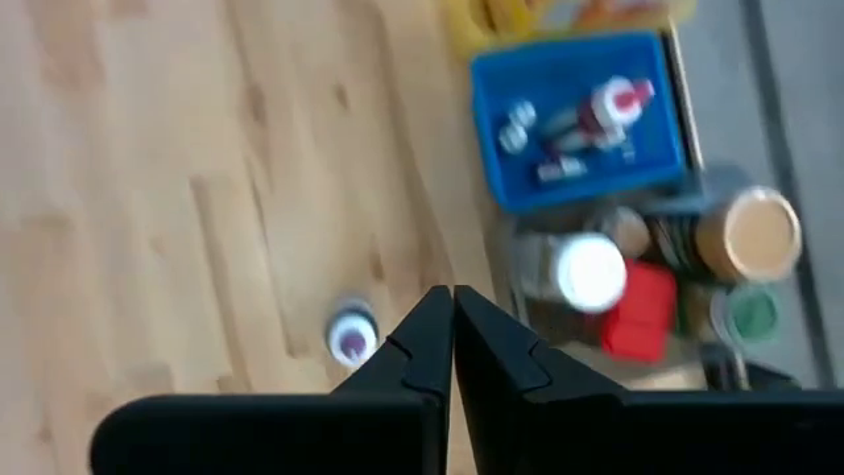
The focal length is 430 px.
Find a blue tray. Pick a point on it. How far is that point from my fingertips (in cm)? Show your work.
Where the fingertips would meet: at (460, 308), depth ~ 10.9 cm
Blue tray: at (549, 73), depth ~ 34.8 cm
Ahead = object depth - fingertip depth = 34.8 - 10.9 = 23.9 cm
Right of the fingertips ~ 9.6 cm
Down from the fingertips ~ -15.1 cm
Straight-line distance = sqrt(ahead**2 + right**2 + down**2) = sqrt(23.9**2 + 9.6**2 + (-15.1)**2) = 29.9 cm
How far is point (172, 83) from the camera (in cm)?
32.9
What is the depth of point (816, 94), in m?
1.395
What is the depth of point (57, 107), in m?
0.316
